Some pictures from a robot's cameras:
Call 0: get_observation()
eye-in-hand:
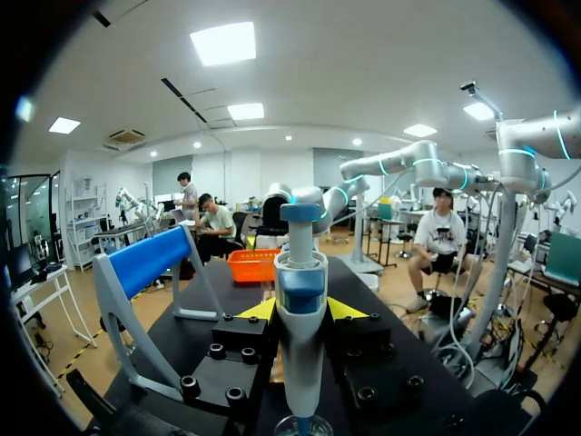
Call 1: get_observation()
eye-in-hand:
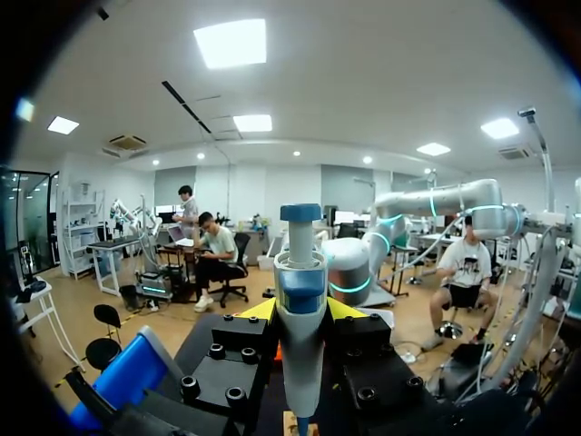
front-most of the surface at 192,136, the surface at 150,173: The surface at 192,136.
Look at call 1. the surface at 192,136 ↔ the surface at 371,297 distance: 4.08m.
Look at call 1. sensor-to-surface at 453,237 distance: 2.64m.
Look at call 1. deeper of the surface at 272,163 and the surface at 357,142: The surface at 272,163.
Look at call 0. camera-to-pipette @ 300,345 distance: 0.08m.
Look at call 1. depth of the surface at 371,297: 2.26m.
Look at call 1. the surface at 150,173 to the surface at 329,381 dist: 6.86m.
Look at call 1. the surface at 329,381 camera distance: 0.38m.
